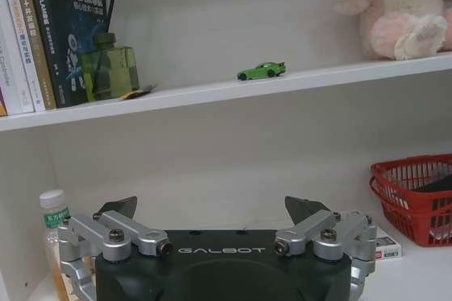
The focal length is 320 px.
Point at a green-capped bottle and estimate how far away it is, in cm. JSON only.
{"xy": [55, 216], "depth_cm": 54.0}
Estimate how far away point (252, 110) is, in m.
0.70
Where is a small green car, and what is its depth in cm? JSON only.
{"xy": [263, 72], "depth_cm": 52.4}
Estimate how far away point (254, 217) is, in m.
0.75
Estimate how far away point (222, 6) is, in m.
0.66
